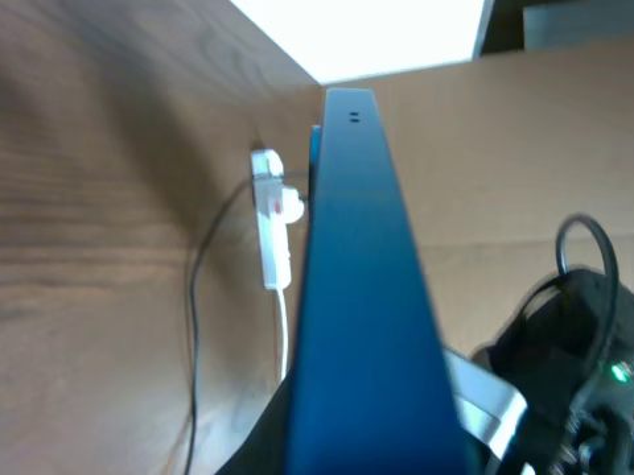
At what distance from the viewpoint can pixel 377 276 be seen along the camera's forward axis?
0.237 ft

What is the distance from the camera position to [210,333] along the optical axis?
0.50m

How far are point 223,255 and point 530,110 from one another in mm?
736

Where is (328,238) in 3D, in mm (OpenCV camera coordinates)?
(2, 0, 79)

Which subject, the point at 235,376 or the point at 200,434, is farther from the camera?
the point at 235,376

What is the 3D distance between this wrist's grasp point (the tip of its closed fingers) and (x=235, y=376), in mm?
486

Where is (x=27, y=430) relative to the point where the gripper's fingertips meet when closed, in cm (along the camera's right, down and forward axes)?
(-18.9, 8.9, 18.6)

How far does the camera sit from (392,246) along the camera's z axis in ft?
0.26

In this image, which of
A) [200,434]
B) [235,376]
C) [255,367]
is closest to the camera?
[200,434]

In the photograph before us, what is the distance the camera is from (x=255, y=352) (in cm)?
60.6

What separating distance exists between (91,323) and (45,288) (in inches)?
1.95

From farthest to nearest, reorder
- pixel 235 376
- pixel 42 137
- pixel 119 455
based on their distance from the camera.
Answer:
1. pixel 235 376
2. pixel 119 455
3. pixel 42 137

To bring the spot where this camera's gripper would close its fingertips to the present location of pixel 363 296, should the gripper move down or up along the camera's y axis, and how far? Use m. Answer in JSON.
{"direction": "up", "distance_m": 0.024}

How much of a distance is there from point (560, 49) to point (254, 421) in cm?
92.4

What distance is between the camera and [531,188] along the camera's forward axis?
0.90 metres

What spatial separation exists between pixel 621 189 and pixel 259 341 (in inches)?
30.76

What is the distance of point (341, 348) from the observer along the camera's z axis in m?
0.06

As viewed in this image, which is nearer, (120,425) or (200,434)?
(120,425)

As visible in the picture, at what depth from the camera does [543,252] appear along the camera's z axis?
0.90m

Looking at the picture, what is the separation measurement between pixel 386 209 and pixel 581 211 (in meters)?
0.95

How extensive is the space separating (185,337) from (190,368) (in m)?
0.04

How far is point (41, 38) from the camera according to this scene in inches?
12.18

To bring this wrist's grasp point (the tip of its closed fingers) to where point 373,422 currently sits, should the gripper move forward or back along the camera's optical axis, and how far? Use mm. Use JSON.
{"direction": "back", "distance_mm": 44}

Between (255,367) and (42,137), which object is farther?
(255,367)

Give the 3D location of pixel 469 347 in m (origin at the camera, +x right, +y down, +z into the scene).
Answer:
(0.347, 0.251, 0.955)

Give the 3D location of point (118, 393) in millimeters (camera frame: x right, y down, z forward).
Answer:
(-162, 128, 357)

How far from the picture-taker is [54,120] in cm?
31.6
